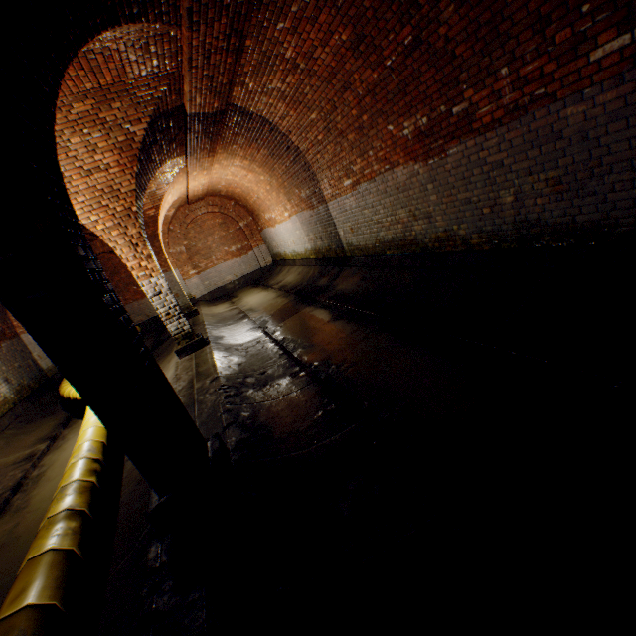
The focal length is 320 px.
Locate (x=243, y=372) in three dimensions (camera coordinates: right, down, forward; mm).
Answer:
(-1266, 926, 5438)

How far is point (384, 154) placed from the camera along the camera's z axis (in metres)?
5.79

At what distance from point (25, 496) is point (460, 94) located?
28.4 ft

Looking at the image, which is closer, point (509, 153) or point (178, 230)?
point (509, 153)

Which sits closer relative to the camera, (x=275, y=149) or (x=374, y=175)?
(x=374, y=175)

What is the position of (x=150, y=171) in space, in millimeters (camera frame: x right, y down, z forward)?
(-3655, -3200, 6941)

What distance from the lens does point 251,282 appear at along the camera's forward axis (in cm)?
1741

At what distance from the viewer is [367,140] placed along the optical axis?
234 inches

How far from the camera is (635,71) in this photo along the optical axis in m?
2.69

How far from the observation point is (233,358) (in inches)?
246

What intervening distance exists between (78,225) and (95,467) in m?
2.84

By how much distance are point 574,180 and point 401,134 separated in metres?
2.70

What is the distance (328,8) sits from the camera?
4082 millimetres

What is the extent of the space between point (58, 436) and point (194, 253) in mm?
10972

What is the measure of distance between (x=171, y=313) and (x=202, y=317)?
4.09 m

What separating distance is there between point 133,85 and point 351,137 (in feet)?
12.2

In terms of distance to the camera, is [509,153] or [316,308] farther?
[316,308]

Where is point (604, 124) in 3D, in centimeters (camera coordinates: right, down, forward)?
(272, -184, 302)

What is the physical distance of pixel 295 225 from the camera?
11.6 meters

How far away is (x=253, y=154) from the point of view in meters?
9.41

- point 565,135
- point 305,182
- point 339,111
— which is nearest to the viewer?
point 565,135

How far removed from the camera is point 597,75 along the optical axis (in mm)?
2895

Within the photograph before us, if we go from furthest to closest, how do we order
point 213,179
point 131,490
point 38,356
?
point 213,179 → point 38,356 → point 131,490
